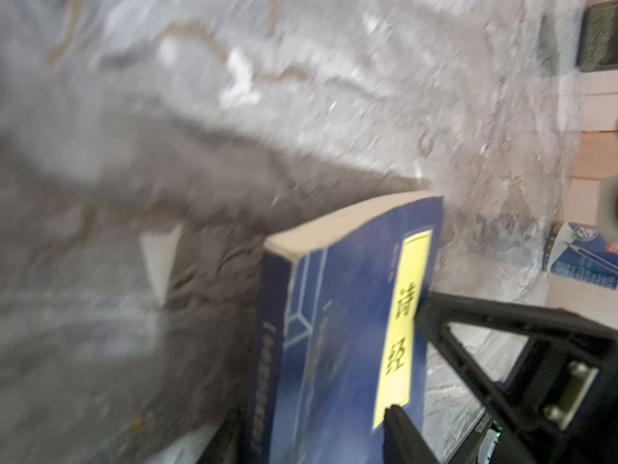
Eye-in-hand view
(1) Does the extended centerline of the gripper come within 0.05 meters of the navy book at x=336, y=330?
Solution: yes
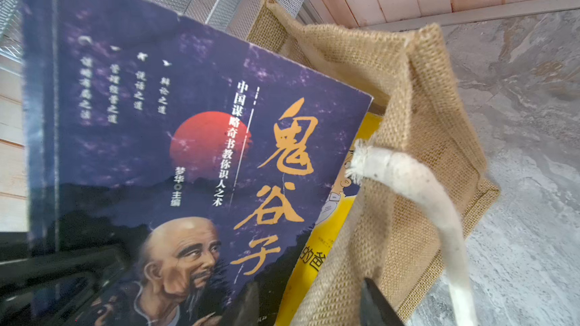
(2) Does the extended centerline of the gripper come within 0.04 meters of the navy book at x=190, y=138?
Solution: no
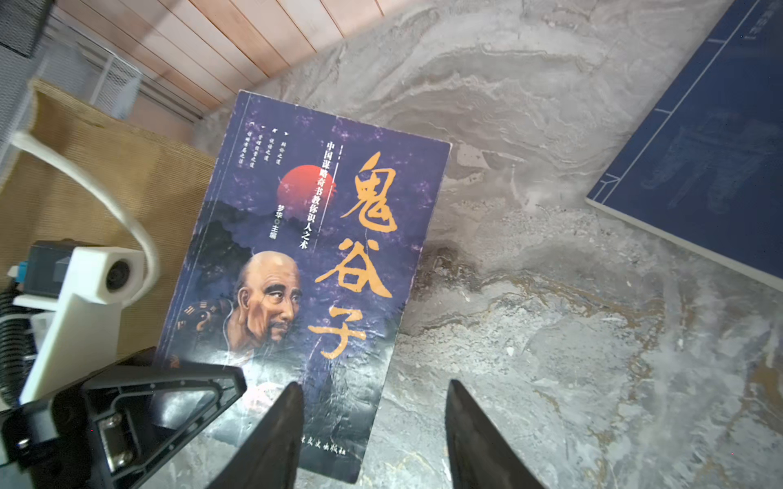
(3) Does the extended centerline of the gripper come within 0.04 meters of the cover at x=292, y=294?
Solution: no
